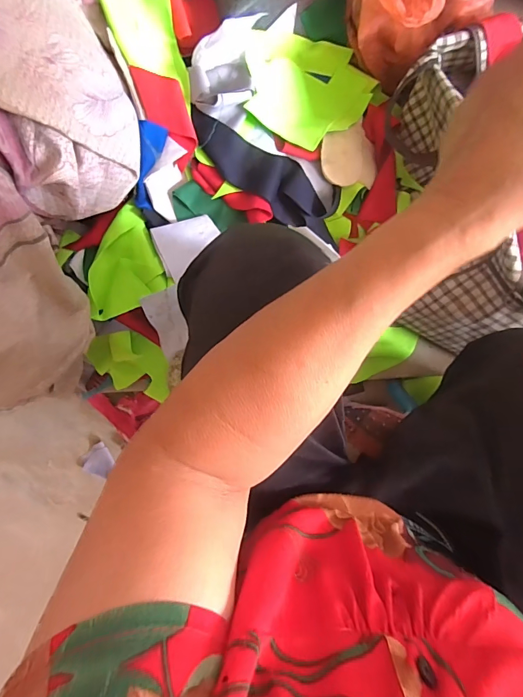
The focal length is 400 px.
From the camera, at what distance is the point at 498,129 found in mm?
169

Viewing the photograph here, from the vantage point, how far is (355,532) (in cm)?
31.0

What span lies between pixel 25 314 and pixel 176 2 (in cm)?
43.6

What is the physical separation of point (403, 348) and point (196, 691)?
0.602 m

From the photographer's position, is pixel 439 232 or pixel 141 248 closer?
pixel 439 232

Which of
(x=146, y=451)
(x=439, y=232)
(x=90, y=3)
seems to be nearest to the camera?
(x=439, y=232)

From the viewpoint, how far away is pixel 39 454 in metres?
0.829

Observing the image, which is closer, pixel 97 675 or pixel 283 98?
pixel 97 675

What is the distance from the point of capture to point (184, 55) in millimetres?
513

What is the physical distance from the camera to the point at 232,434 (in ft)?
0.710

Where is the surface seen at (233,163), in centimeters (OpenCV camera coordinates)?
(-4.0, -25.8, 53.1)

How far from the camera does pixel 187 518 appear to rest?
0.669 feet

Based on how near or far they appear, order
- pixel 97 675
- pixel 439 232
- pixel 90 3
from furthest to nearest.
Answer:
pixel 90 3 → pixel 439 232 → pixel 97 675

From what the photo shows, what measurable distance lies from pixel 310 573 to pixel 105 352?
0.460m

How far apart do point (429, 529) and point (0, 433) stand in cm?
77.4

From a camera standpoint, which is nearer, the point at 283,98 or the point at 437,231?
the point at 437,231

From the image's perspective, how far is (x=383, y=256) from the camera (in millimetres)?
184

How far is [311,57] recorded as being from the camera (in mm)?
585

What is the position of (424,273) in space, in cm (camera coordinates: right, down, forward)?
(7.5, -3.5, 18.3)

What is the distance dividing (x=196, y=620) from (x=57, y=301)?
381 millimetres

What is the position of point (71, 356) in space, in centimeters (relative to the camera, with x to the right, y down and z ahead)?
(-22.1, 0.7, 45.7)

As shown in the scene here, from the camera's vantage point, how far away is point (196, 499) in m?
0.212

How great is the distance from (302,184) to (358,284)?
428 mm
